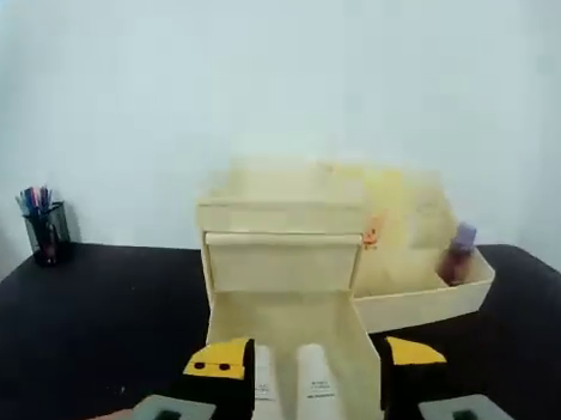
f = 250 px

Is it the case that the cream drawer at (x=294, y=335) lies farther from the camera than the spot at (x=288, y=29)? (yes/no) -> no
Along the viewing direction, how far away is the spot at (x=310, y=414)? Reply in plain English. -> The range from the camera to the spot at (x=310, y=414) is 13.7 cm.
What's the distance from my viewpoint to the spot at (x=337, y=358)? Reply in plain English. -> The estimated depth of the spot at (x=337, y=358) from the camera is 18.1 cm.
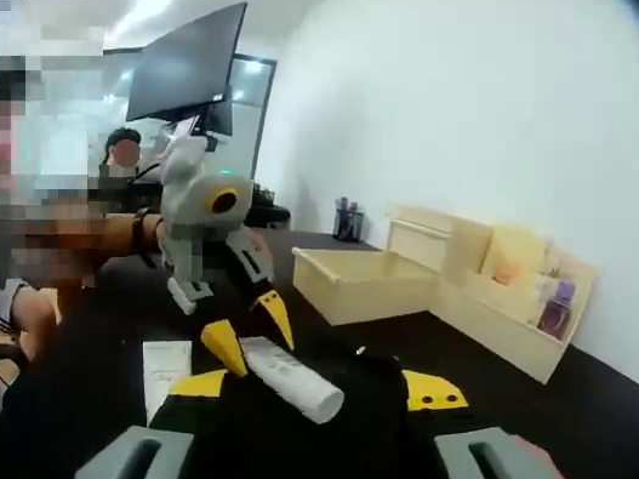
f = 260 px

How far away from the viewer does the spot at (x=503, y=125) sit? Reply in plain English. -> The spot at (x=503, y=125) sits 40.7 cm from the camera.
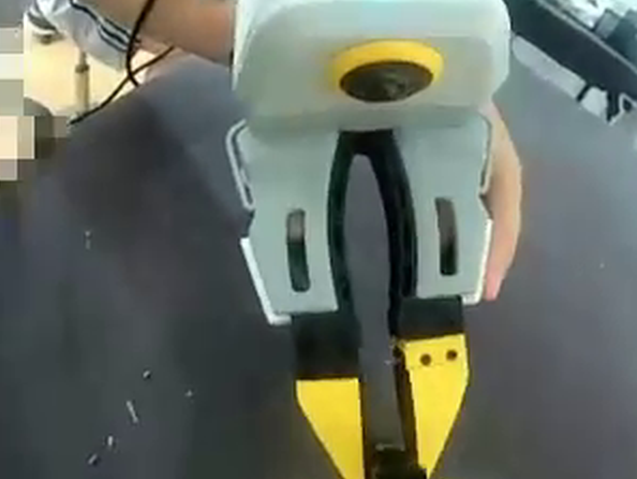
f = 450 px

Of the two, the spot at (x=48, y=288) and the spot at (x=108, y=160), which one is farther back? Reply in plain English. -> Of the spot at (x=48, y=288) and the spot at (x=108, y=160), the camera is farther from the spot at (x=108, y=160).
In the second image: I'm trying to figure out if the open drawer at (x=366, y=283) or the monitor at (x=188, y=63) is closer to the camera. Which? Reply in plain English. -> From the camera's viewpoint, the closer of the open drawer at (x=366, y=283) and the monitor at (x=188, y=63) is the open drawer.
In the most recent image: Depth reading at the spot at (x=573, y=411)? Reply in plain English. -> The camera is separated from the spot at (x=573, y=411) by 24.2 cm.
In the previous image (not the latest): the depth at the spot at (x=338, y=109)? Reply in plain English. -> The z-distance from the camera to the spot at (x=338, y=109) is 107.1 cm.
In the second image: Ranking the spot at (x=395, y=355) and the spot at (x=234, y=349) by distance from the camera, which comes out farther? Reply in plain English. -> Seen from the camera, of the spot at (x=395, y=355) and the spot at (x=234, y=349) the further one is the spot at (x=395, y=355).
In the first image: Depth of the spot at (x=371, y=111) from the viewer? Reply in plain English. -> The spot at (x=371, y=111) has a depth from the camera of 36.8 cm.
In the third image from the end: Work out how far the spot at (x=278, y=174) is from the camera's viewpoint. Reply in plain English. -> The image puts the spot at (x=278, y=174) at a depth of 34.2 cm.
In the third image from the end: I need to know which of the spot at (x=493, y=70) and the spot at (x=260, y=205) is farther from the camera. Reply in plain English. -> Of the spot at (x=493, y=70) and the spot at (x=260, y=205), the one sitting further away is the spot at (x=493, y=70).
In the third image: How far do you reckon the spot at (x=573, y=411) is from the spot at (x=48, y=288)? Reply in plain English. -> Measured point to point, the spot at (x=573, y=411) and the spot at (x=48, y=288) are 32.0 cm apart.
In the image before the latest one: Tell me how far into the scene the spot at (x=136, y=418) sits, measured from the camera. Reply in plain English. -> In camera coordinates, the spot at (x=136, y=418) has a depth of 9.7 cm.
